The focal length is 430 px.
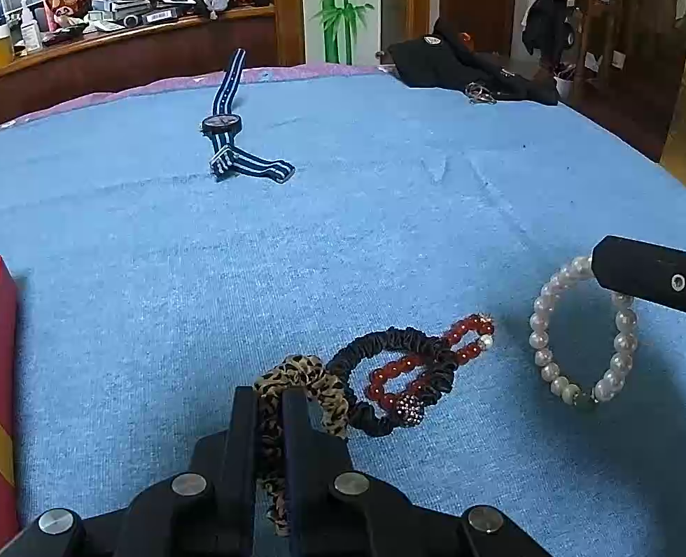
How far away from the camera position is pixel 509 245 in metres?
0.28

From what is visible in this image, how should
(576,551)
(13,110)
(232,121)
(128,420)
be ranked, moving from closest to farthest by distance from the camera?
1. (576,551)
2. (128,420)
3. (232,121)
4. (13,110)

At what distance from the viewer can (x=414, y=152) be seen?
0.38m

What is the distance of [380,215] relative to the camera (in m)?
0.29

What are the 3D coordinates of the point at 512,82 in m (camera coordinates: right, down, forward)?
(0.251, -0.276, 0.537)

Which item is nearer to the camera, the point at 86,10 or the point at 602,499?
the point at 602,499

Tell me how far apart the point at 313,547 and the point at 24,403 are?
6.98 inches

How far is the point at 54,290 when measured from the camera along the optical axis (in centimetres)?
22.0

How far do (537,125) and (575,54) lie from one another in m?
2.90

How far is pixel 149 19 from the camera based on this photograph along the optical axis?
57.7 cm

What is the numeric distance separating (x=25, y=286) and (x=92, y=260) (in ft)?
0.17

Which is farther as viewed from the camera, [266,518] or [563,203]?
[563,203]

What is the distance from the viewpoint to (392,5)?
30.72 inches

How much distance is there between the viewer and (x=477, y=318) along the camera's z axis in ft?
0.73

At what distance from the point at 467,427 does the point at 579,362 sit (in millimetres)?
81

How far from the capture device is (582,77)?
2.48 meters

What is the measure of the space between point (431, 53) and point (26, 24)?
2.261 ft

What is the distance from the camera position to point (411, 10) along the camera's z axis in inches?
28.28

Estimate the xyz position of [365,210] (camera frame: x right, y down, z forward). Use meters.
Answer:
(0.016, -0.047, 0.298)

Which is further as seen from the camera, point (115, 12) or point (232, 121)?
point (115, 12)

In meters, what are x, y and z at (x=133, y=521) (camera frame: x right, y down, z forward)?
(-0.036, 0.044, 0.061)

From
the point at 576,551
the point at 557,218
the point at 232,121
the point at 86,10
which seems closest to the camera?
the point at 576,551

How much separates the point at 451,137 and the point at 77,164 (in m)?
0.38
